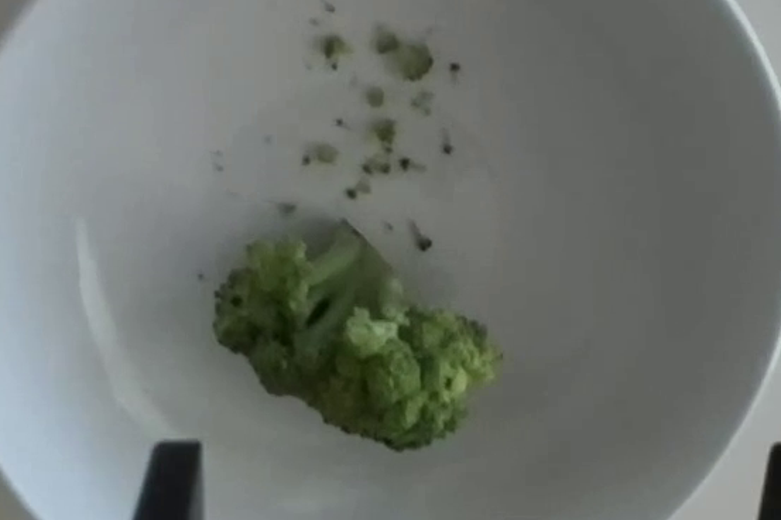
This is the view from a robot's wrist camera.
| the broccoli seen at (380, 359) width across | 1.4 in |
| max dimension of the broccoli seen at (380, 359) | 2.6 in |
